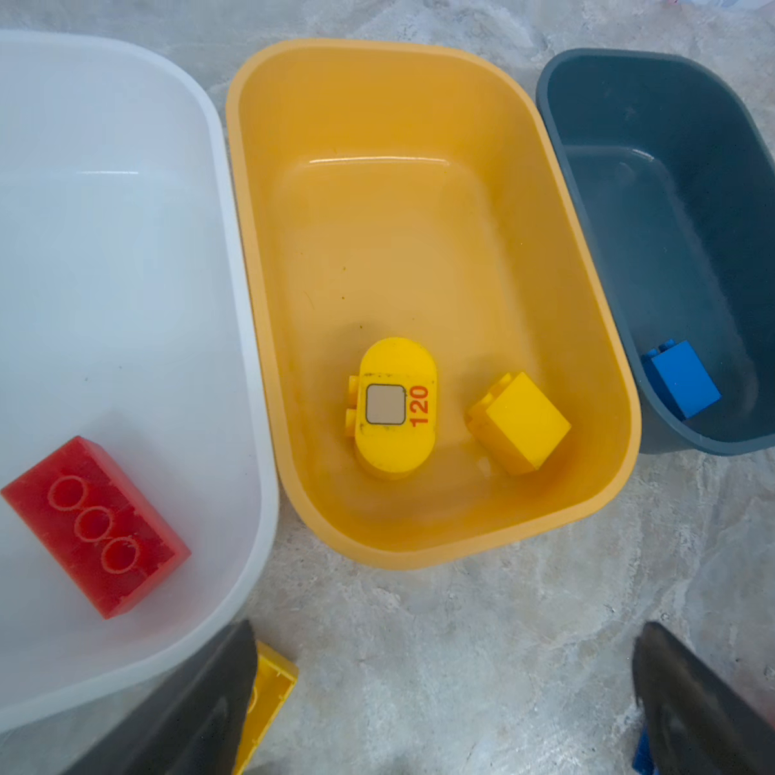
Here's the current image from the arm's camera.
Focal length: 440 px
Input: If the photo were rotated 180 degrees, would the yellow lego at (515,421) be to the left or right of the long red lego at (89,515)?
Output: Left.
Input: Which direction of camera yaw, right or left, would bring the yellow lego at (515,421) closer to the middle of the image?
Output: Right.
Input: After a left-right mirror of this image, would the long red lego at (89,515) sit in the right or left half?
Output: Right.
